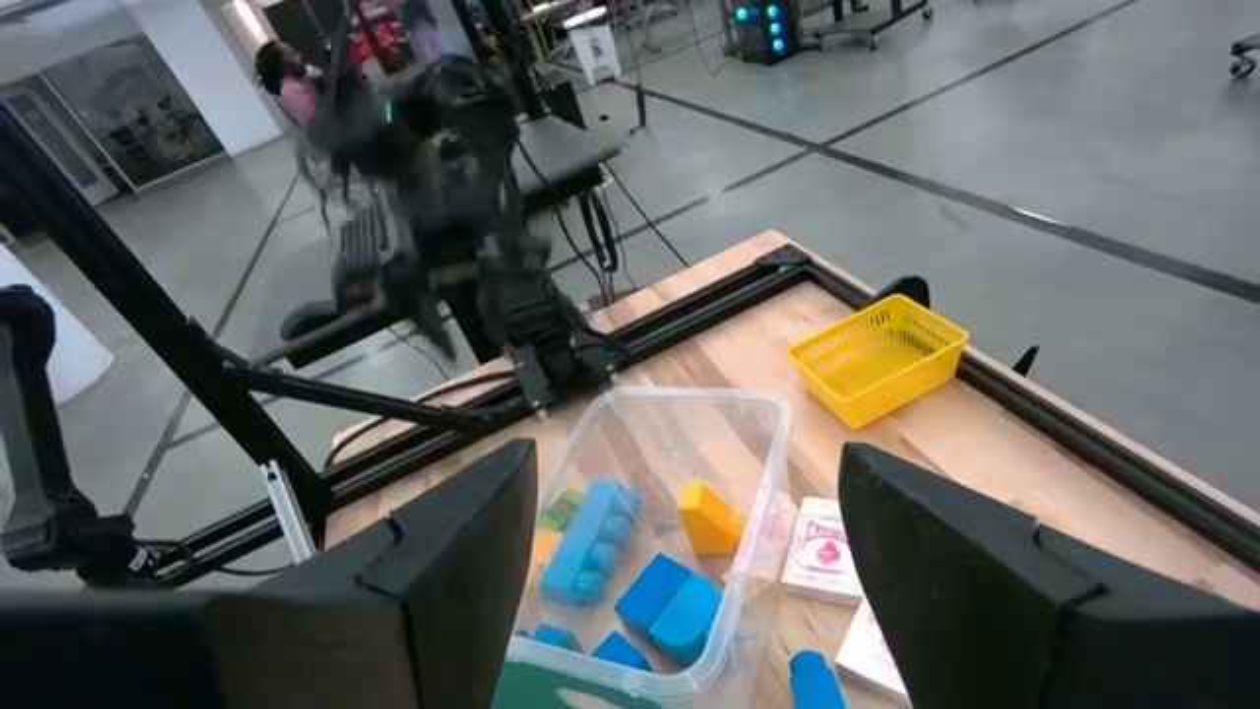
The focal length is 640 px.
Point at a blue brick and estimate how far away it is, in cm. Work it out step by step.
Location: (644, 599)
Edges: (626, 627), (673, 561)
Span in pixels = sqrt((673 - 626)^2 + (627 - 561)^2) = 81 px
Physical span: about 6.7 cm
Distance = focal length * physical span / span in pixels = 640 * 6.7 / 81 = 52.9 cm
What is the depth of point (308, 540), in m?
0.753
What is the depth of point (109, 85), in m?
5.104
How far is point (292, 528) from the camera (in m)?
0.747
